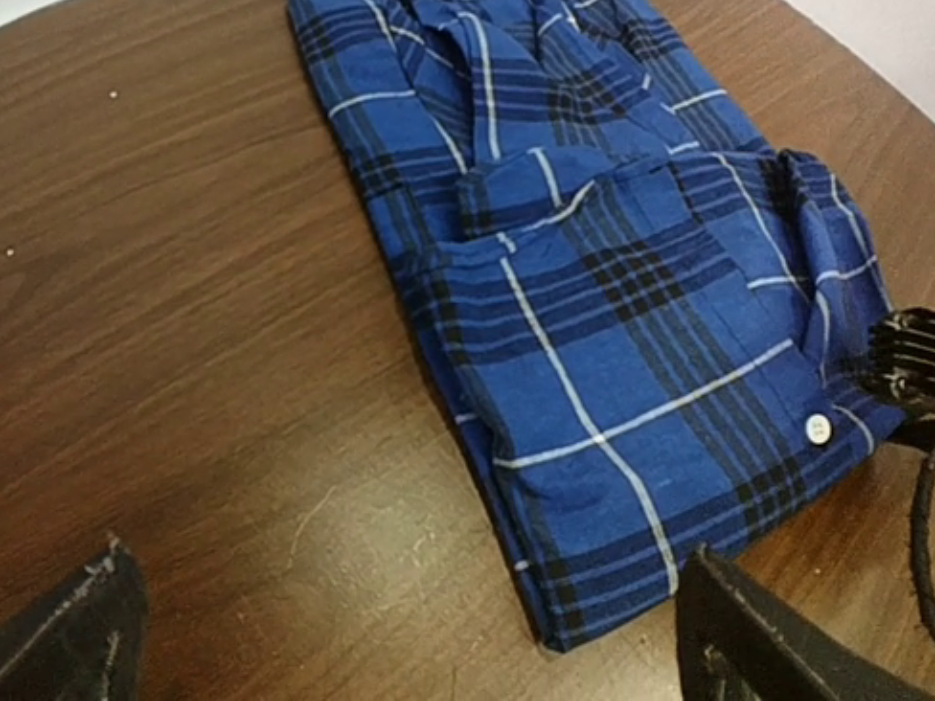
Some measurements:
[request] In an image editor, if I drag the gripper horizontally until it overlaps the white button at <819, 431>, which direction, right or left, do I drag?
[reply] right
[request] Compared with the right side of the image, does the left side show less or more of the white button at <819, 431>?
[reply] less
